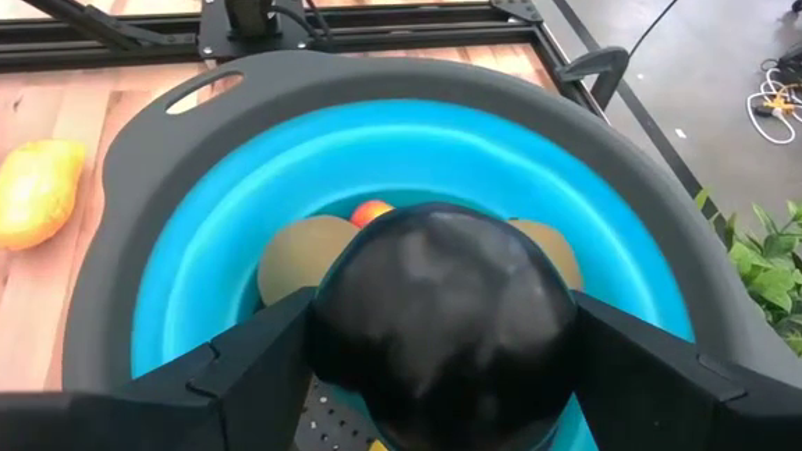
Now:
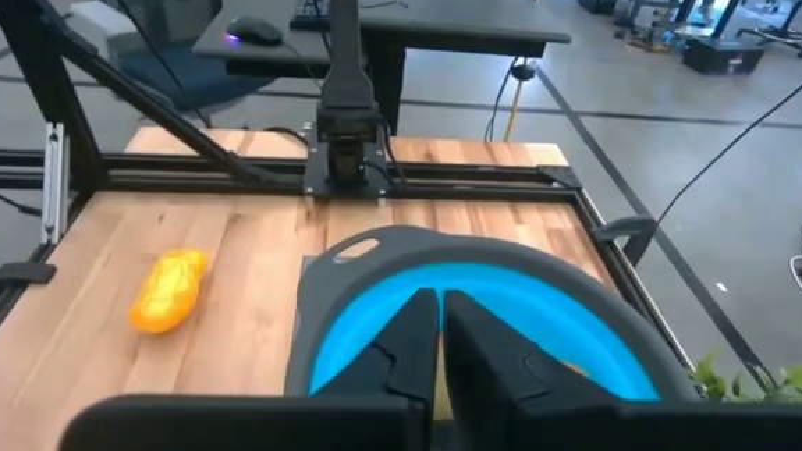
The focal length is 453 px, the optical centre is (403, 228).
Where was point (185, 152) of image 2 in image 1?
[33, 15]
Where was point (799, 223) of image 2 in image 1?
[760, 59]
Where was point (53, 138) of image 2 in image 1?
out of view
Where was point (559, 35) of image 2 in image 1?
out of view
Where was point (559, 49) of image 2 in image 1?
out of view
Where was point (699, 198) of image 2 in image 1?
[662, 41]
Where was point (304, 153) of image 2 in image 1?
[198, 6]
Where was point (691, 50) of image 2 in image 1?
out of view
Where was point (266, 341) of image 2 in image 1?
hidden
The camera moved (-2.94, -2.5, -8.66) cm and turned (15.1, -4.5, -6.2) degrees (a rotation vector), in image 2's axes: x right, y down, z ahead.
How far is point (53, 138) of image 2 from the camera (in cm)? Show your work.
Match in image 1: out of view, so can't triangulate
Estimated depth ≈ 56.5 cm
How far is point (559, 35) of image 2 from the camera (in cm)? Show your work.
Match in image 1: out of view, so can't triangulate
Estimated depth ≈ 93.2 cm
